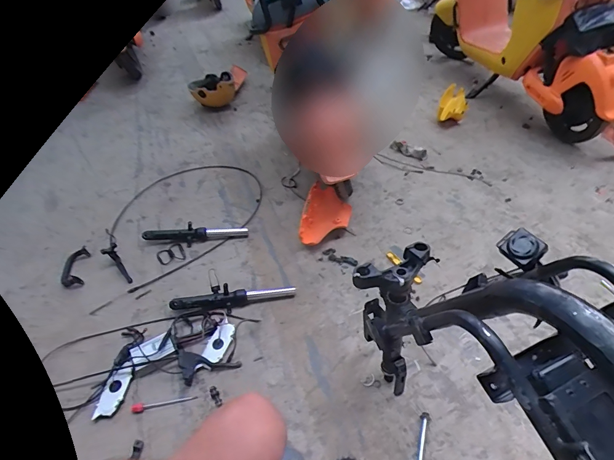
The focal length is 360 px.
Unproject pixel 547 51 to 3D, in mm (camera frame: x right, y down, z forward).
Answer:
(1055, -780, 1563)

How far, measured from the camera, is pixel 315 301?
107.8cm

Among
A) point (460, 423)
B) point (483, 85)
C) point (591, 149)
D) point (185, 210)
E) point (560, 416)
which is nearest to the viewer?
point (560, 416)

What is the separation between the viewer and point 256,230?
1.316 meters

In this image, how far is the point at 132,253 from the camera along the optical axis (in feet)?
4.171

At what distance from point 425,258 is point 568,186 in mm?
1106

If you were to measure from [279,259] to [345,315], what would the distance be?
0.312 metres

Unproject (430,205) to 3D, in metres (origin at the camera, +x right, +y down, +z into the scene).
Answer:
(0.481, -0.095, 1.391)

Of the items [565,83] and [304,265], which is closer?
[304,265]

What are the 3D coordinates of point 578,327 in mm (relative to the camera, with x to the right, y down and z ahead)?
(276, 99, 363)

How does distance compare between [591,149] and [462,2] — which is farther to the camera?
[462,2]

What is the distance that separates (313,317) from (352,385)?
8.50 inches

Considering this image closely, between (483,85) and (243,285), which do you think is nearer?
(243,285)

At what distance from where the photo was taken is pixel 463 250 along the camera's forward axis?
1.201 meters

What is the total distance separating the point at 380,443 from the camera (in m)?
0.795

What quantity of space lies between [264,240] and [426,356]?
655 millimetres

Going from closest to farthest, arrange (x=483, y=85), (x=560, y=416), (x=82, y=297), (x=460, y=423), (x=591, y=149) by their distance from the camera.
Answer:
(x=560, y=416)
(x=460, y=423)
(x=82, y=297)
(x=591, y=149)
(x=483, y=85)

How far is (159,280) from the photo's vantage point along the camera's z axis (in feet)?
3.738

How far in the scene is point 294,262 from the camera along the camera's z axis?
1.201 metres

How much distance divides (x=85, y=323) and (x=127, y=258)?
0.832ft

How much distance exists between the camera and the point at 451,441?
2.612ft

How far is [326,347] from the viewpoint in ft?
3.166

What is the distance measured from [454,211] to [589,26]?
0.877 metres
